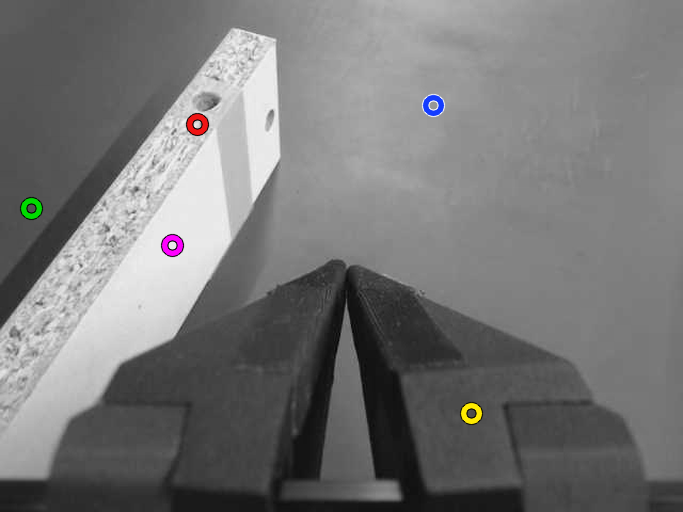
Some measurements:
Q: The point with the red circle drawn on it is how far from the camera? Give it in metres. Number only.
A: 0.191
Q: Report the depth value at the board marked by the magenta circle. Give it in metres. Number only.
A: 0.188
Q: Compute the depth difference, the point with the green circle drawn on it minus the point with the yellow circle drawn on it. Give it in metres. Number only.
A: 0.163
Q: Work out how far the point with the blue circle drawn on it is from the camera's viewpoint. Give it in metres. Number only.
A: 0.275
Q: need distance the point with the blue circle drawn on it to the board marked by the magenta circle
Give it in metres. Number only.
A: 0.135
